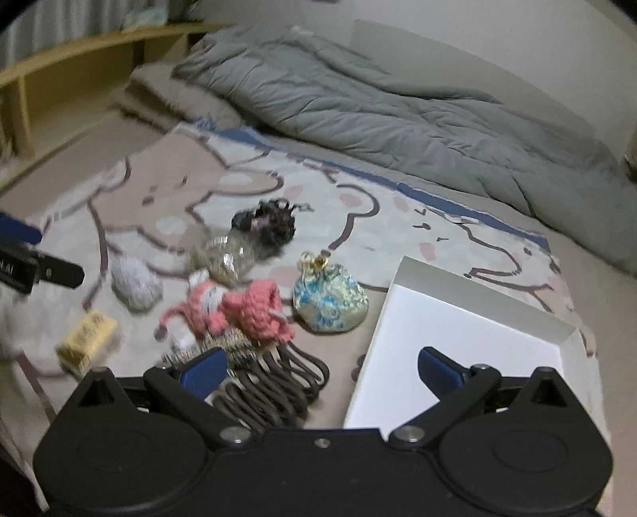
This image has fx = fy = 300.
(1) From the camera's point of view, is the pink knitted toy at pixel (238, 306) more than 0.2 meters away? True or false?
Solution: true
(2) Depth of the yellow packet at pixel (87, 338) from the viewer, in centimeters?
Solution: 23 centimeters
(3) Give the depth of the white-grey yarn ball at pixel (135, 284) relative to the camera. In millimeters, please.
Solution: 284 millimeters
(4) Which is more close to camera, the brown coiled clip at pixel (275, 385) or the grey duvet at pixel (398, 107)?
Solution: the brown coiled clip
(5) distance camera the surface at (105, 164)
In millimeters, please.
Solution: 530 millimeters
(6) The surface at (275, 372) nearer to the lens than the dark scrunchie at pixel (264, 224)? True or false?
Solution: true
